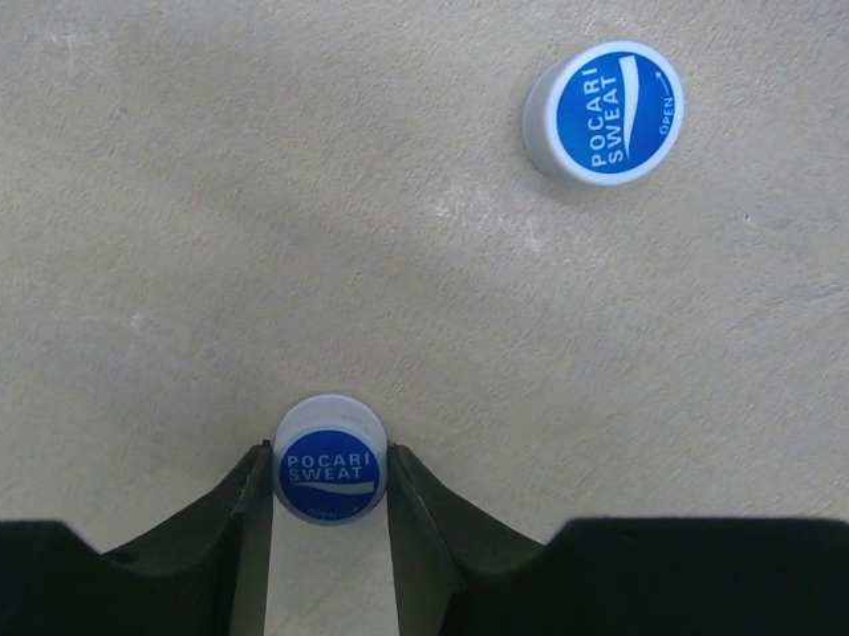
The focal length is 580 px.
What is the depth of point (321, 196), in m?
0.14
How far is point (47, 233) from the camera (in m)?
0.14
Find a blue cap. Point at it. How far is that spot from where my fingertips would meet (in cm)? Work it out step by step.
Where the fingertips would meet: at (331, 467), depth ≈ 14.6 cm
Blue cap: at (330, 460), depth ≈ 13.9 cm
Ahead = object depth - fingertip depth = 13.9 - 14.6 = -0.7 cm
Right of the fingertips ≈ 0.0 cm
Down from the fingertips ≈ -0.3 cm
Total distance = √(ahead² + right² + down²) = √((-0.7)² + 0.0² + (-0.3)²) = 0.8 cm
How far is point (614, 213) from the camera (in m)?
0.14
